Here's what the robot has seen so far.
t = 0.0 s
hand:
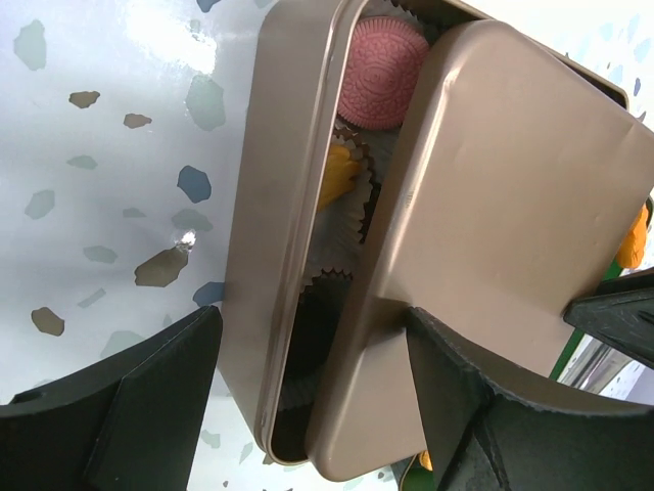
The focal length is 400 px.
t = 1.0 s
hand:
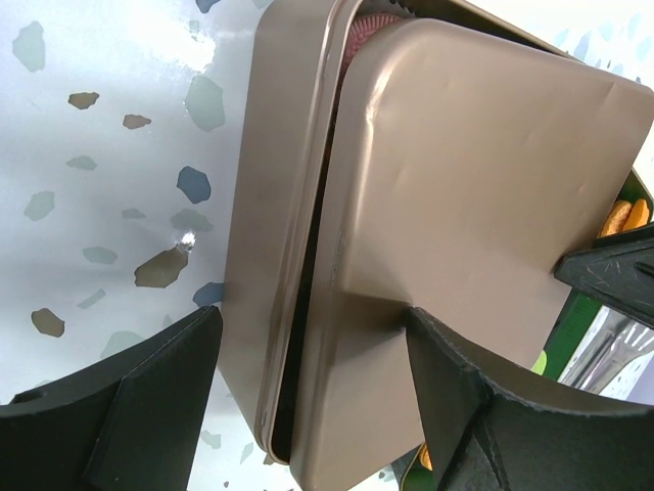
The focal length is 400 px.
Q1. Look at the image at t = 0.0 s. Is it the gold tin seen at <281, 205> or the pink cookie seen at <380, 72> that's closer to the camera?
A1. the gold tin

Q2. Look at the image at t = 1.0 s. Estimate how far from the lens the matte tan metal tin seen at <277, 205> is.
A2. 13.5 cm

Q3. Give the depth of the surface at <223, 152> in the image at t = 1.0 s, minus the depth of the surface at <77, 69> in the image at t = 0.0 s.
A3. 3.5 cm

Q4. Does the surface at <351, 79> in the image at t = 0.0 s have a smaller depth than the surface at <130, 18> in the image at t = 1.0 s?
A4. no

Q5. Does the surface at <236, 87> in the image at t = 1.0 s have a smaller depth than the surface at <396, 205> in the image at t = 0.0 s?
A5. no

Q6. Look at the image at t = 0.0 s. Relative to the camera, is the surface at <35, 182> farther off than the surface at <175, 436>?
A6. yes

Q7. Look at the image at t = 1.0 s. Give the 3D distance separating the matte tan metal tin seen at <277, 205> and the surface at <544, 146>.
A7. 10.9 cm

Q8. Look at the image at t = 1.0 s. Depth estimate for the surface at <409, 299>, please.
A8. 14.6 cm

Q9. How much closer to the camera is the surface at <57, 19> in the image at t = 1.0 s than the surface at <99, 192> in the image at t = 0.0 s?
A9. 2.3 cm

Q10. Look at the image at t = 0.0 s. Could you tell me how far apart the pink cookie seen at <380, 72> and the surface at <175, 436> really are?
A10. 14.2 cm

